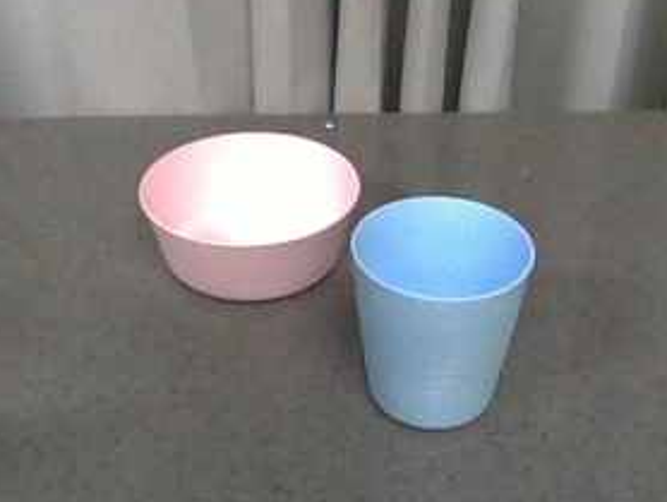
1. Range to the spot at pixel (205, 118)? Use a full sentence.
Measured from the camera, the spot at pixel (205, 118) is 690 millimetres away.
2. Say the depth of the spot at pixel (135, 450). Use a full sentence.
The distance from the camera to the spot at pixel (135, 450) comes out to 413 millimetres.
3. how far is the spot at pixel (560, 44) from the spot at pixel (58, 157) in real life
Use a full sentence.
distance from the spot at pixel (58, 157) to the spot at pixel (560, 44) is roughly 364 millimetres
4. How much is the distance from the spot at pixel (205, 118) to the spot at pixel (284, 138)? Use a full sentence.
The straight-line distance between the spot at pixel (205, 118) and the spot at pixel (284, 138) is 141 millimetres.
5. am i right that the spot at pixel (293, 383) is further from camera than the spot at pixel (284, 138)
no
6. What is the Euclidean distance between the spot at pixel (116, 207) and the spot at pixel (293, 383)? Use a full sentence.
Measured point to point, the spot at pixel (116, 207) and the spot at pixel (293, 383) are 196 millimetres apart.
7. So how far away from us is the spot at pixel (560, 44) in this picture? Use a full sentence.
The spot at pixel (560, 44) appears at a camera distance of 697 millimetres.
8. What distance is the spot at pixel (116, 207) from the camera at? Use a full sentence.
In camera coordinates, the spot at pixel (116, 207) has a depth of 583 millimetres.
